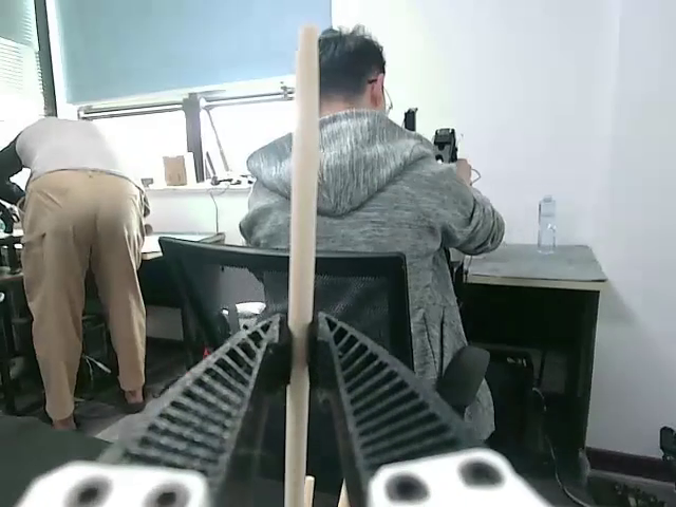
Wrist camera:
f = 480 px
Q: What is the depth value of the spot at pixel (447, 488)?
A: 2.9in
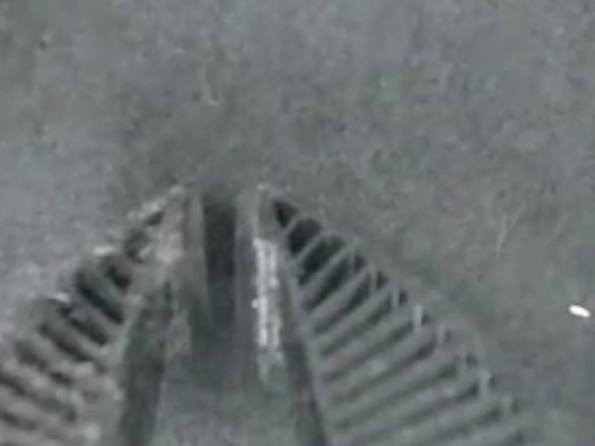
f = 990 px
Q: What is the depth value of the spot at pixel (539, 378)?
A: 5.5in
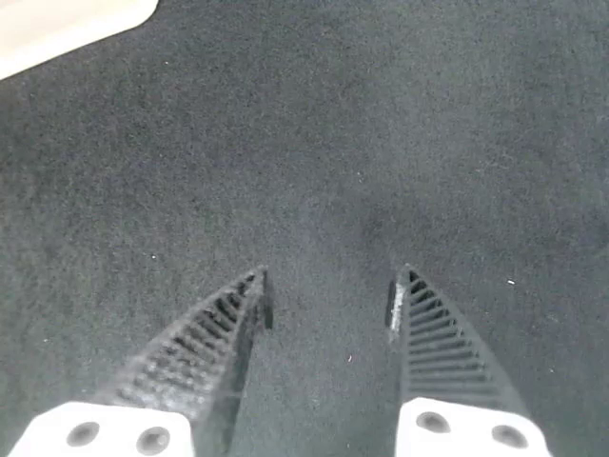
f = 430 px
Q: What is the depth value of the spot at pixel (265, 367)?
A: 7.2in
